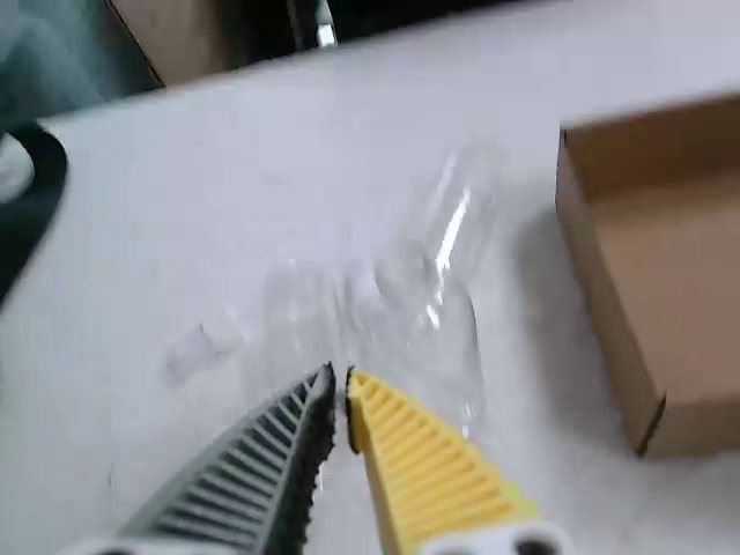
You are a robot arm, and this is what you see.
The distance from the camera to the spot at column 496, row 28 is 20.0 inches.
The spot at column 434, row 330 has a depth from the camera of 12.0 inches.
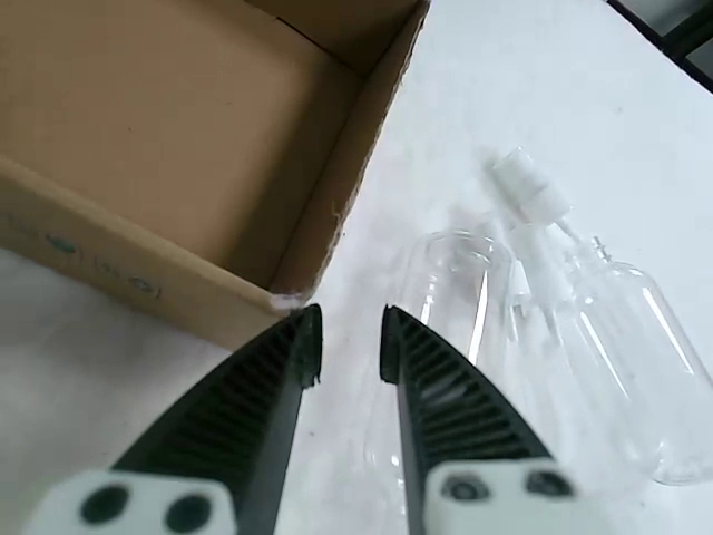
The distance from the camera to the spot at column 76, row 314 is 6.6 inches.
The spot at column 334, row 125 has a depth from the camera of 9.6 inches.
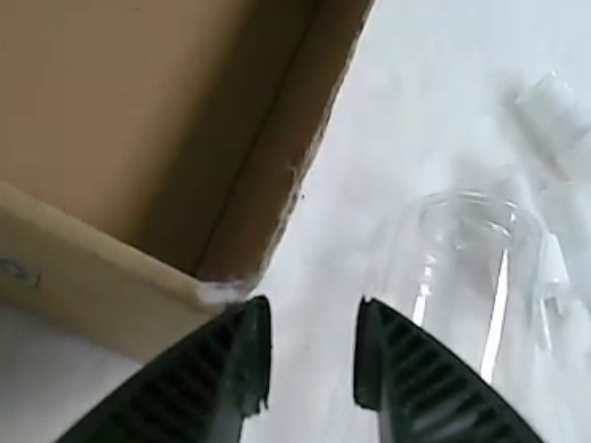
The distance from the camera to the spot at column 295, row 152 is 6.4 inches.
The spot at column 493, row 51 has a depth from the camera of 11.0 inches.
